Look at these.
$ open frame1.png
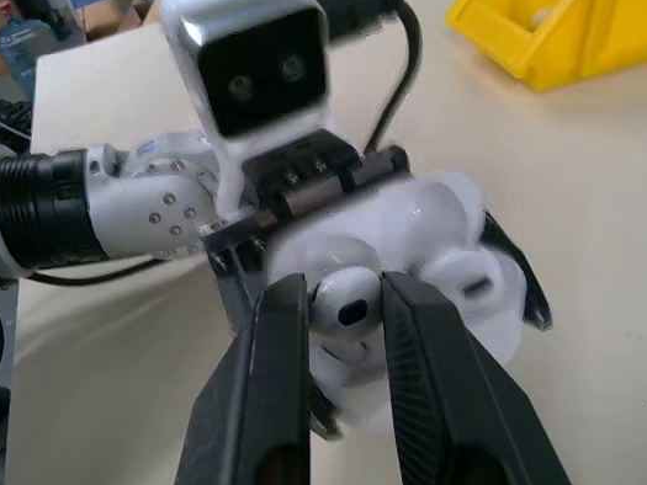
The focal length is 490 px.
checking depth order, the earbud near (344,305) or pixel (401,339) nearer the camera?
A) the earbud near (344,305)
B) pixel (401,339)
B
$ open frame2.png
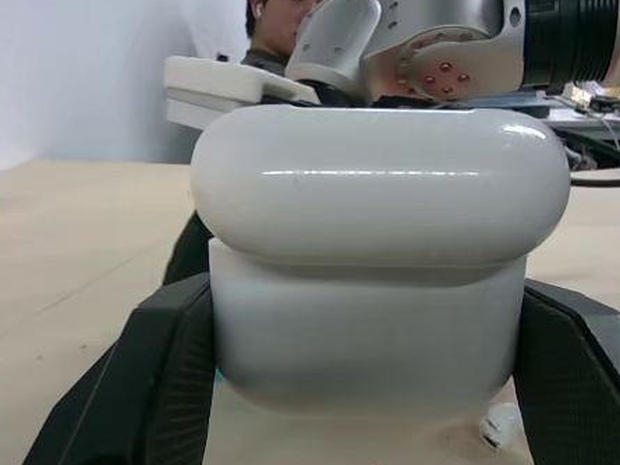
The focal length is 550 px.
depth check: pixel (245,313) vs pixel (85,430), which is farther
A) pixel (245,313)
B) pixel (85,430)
A
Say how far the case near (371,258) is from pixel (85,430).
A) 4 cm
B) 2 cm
A
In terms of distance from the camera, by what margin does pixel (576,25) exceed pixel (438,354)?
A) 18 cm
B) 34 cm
A
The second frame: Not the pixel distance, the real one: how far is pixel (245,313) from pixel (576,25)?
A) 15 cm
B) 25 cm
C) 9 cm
B
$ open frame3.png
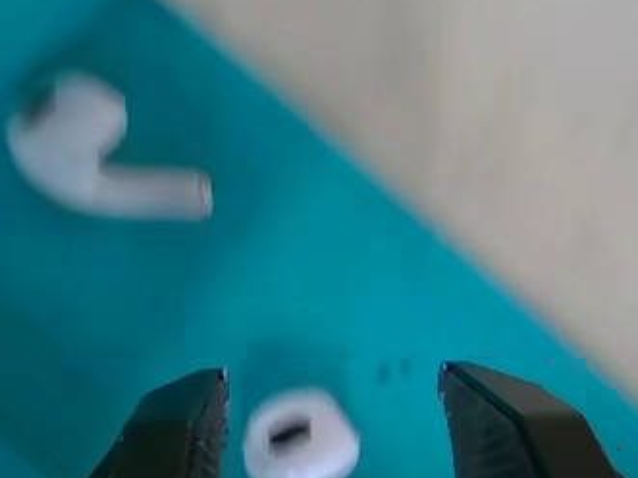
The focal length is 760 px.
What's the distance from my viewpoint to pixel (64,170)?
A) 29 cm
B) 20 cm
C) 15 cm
C
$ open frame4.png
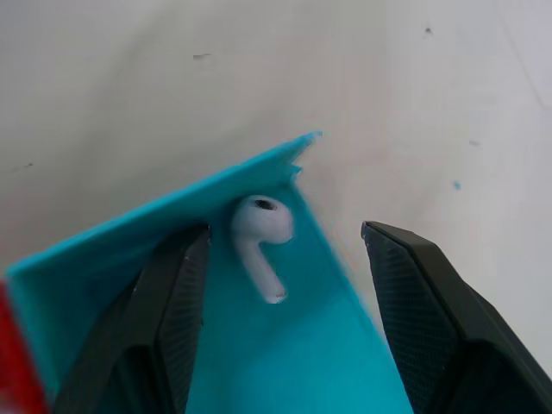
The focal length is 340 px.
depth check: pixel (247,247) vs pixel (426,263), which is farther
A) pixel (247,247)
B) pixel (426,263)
A
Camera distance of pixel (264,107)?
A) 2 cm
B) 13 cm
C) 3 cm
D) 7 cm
B
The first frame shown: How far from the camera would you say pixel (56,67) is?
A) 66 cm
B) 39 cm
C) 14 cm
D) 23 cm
A
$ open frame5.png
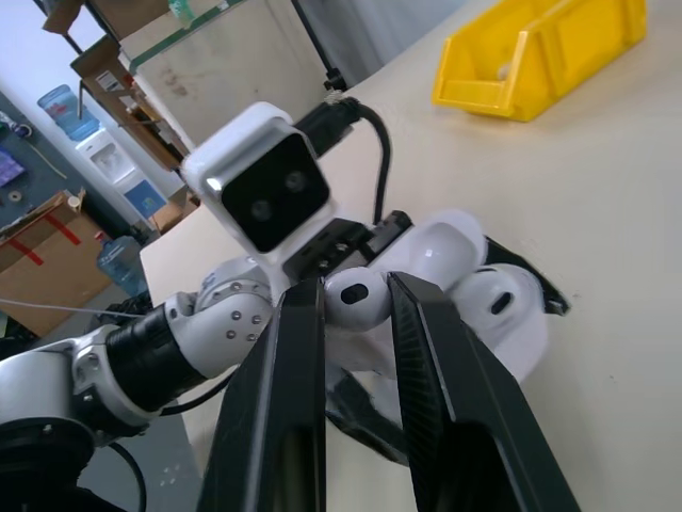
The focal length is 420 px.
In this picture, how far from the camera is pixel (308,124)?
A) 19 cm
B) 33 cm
A
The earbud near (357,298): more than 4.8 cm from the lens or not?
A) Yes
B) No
A
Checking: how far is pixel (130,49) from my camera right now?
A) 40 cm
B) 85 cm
B
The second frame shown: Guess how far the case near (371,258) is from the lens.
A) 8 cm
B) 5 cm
A
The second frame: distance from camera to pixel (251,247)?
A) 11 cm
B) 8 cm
B
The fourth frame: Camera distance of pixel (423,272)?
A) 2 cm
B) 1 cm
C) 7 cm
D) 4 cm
C
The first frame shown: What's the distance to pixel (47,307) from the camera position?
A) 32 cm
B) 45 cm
A
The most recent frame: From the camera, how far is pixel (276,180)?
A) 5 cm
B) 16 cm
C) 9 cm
B
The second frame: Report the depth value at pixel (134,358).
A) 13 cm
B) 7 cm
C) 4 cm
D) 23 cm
B
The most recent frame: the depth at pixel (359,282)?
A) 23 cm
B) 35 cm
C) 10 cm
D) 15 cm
C
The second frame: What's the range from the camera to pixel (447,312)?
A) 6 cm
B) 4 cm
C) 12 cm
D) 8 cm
D
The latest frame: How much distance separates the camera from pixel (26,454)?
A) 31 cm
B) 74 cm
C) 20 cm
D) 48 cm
C
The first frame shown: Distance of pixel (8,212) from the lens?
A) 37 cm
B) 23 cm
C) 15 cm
B
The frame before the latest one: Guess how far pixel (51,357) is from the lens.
7 cm.
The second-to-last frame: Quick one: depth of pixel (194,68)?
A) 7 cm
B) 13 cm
B
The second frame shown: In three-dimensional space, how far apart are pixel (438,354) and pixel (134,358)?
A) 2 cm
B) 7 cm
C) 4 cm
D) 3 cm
C
